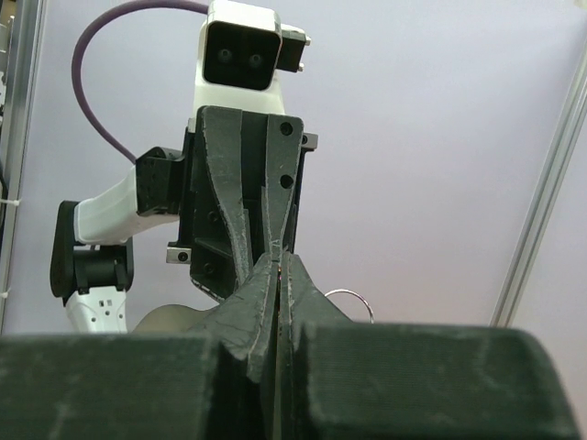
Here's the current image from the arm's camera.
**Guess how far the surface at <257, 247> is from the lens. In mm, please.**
Roughly 197 mm.

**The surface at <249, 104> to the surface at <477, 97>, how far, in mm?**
About 711 mm, straight-line.

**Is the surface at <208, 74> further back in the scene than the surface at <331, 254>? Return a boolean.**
False

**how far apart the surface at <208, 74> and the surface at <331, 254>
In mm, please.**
It's about 603 mm.

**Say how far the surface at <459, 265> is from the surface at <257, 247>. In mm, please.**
Just about 785 mm.

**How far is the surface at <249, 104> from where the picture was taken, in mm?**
Looks like 235 mm.

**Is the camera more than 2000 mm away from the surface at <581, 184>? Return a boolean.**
False

